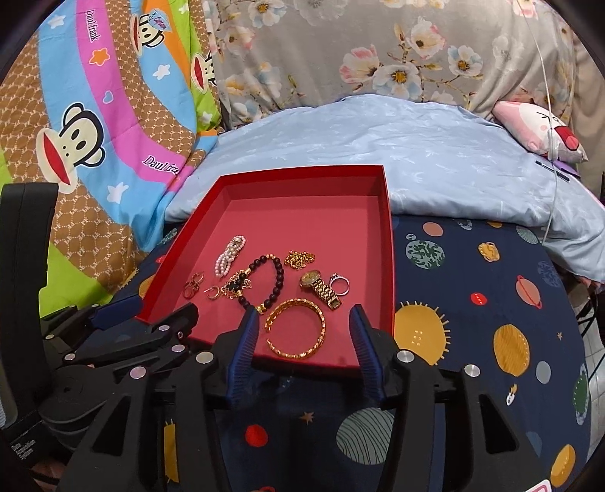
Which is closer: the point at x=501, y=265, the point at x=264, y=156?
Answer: point at x=501, y=265
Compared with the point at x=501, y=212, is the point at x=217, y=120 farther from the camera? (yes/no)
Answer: Yes.
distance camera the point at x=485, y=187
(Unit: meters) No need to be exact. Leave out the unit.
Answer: 0.30
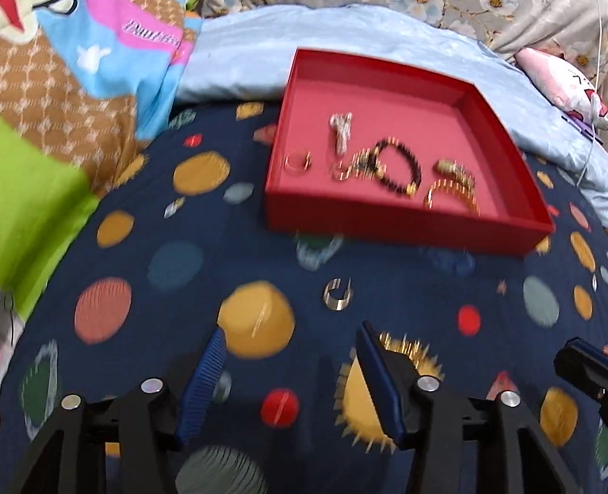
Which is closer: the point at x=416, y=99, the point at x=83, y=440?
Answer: point at x=83, y=440
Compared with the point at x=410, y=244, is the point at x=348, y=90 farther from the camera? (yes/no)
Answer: Yes.
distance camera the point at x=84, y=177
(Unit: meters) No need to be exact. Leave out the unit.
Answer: 0.21
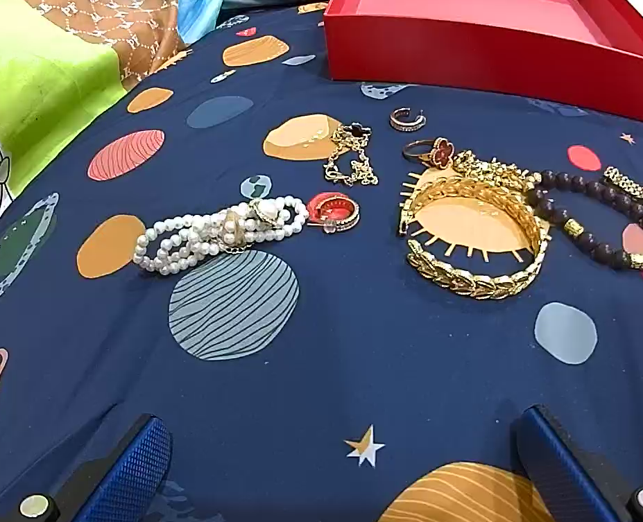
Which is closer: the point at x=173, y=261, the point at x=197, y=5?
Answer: point at x=173, y=261
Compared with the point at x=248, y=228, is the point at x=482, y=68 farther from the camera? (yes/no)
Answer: Yes.
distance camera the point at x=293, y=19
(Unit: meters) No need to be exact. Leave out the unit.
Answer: 0.37
